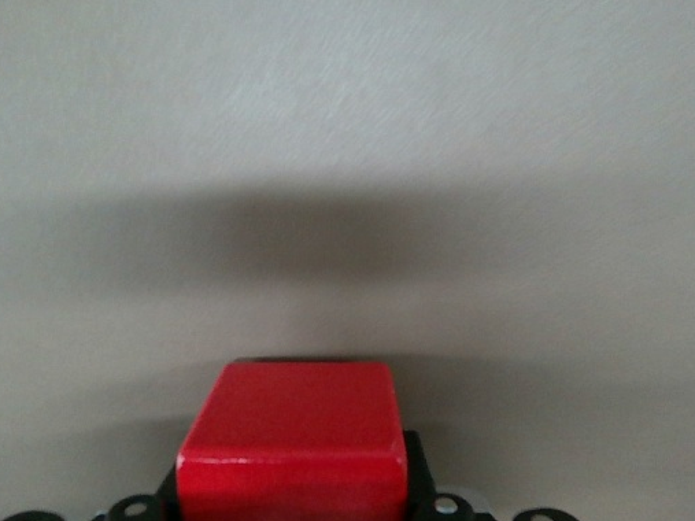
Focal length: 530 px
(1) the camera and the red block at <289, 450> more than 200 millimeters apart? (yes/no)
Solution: No
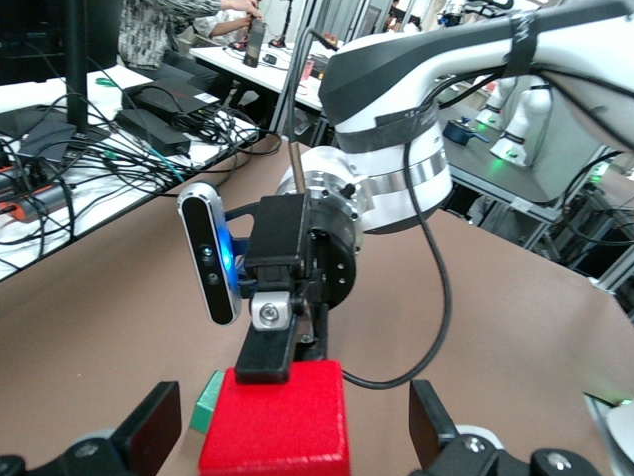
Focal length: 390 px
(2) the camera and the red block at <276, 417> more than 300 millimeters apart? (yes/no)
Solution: No
